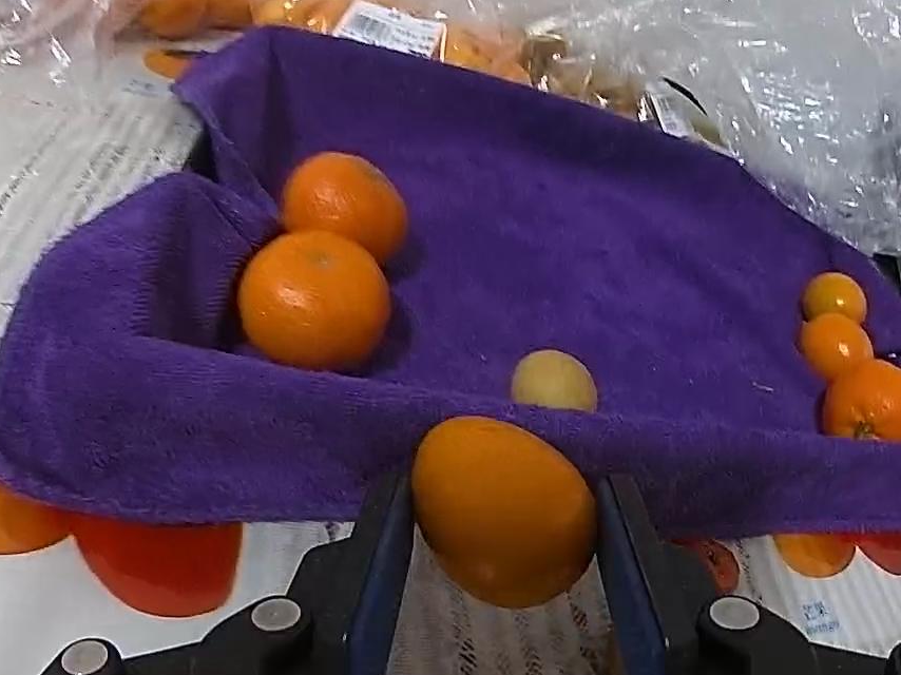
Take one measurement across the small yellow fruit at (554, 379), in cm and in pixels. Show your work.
Actual size ≈ 2.3 cm
Edges: (513, 374), (595, 385)
Size in pixels = √((595 − 513)² + (385 − 374)²) = 83 px
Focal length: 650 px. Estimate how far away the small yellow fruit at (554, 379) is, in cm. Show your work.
Distance from the camera = focal length × actual size ÷ size in pixels = 650 × 2.3 ÷ 83 = 18.0 cm
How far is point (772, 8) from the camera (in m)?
0.348
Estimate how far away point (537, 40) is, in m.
0.380
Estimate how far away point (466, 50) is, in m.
0.336
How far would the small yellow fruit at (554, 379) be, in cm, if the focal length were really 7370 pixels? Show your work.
Distance from the camera = focal length × actual size ÷ size in pixels = 7370 × 2.3 ÷ 83 = 204.2 cm
